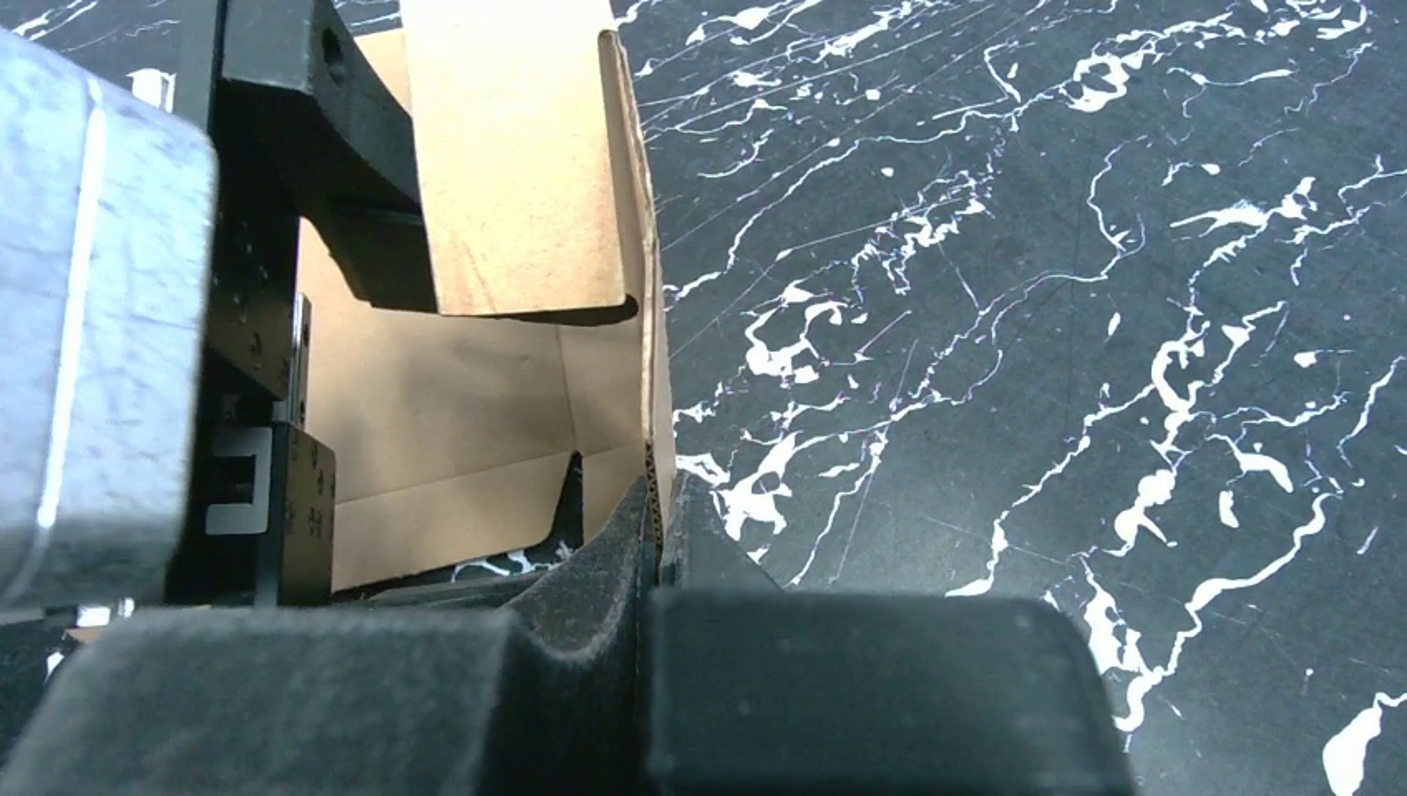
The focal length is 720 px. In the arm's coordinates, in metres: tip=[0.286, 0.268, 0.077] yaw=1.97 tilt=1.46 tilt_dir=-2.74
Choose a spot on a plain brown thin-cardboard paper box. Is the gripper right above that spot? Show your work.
Plain brown thin-cardboard paper box: at (457, 402)
Where the gripper would land: (688, 592)
Gap right in the picture ≈ -0.076 m
Gap up in the picture ≈ 0.066 m
Picture right, in the arm's axes = (cos(yaw), sin(yaw)) = (cos(1.97), sin(1.97)) = (-0.389, 0.921)
Picture up, in the arm's axes = (-sin(yaw), cos(yaw)) = (-0.921, -0.389)
Move = gap right · picture right + gap up · picture up = -0.076 · (-0.389, 0.921) + 0.066 · (-0.921, -0.389) = (-0.031, -0.096) m
Target = tip + move = (0.286, 0.268) + (-0.031, -0.096) = (0.255, 0.172) m
Distance to move = √((-0.031)² + (-0.096)²) = 0.101 m
Lined up (within 0.02 m)? 0.101 ≥ 0.02, so no
